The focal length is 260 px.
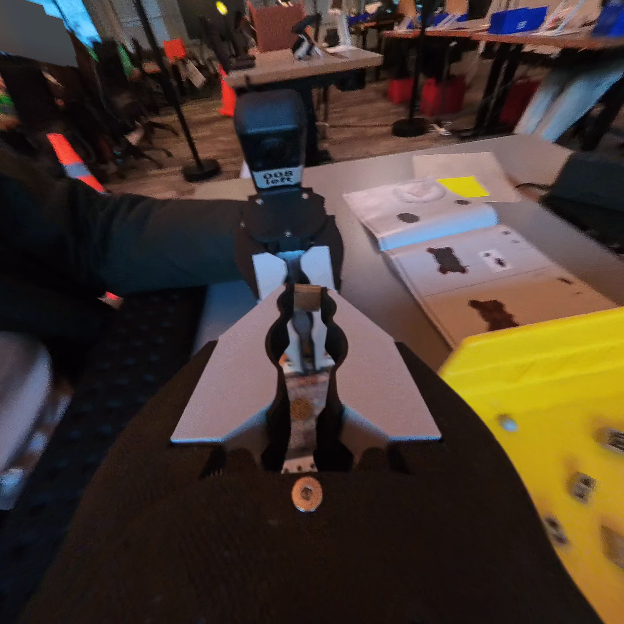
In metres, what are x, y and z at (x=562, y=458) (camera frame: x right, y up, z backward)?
(0.174, -0.102, -0.182)

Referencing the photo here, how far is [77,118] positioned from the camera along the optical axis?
7.626 feet

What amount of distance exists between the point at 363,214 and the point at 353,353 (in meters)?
0.39

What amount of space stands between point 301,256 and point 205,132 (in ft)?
14.86

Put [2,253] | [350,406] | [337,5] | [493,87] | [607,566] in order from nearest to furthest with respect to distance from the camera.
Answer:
[350,406], [607,566], [2,253], [337,5], [493,87]

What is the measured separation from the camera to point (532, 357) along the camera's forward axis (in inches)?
6.06

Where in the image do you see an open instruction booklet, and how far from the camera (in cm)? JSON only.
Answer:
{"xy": [473, 270], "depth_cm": 31.6}

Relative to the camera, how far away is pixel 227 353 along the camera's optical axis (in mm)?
89

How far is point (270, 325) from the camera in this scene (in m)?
0.10

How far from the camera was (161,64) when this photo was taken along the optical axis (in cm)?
206.9

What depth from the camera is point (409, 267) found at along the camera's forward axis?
13.02 inches

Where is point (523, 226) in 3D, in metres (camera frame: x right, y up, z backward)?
(0.295, 0.119, -0.365)

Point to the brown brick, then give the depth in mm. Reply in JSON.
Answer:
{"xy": [306, 299], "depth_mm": 146}

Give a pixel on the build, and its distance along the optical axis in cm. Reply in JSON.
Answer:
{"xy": [301, 409], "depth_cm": 18.3}

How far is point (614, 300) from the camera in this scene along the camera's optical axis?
10.52 inches

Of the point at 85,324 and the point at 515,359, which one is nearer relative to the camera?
the point at 515,359

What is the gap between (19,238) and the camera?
25.4cm

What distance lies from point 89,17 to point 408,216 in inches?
277.17

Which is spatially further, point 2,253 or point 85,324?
point 85,324

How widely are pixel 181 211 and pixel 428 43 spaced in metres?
3.78
